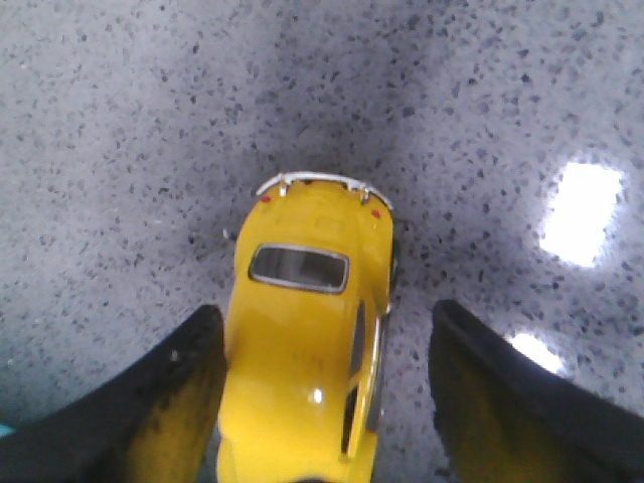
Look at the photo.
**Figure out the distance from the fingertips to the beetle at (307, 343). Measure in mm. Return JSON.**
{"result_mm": 6}

